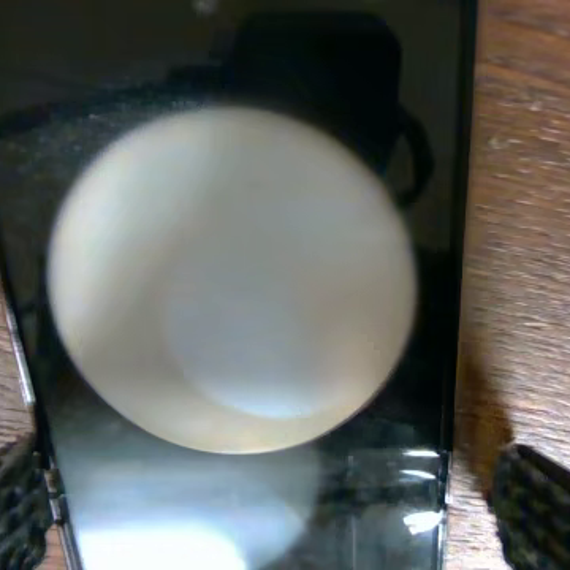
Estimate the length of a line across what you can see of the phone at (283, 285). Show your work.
True span: about 7.9 cm
Opposite edges: (0, 285), (459, 285)
Apparent span = 459 - 0 = 459 px
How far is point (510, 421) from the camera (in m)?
0.099
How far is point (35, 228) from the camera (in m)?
0.084
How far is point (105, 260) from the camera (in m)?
0.085
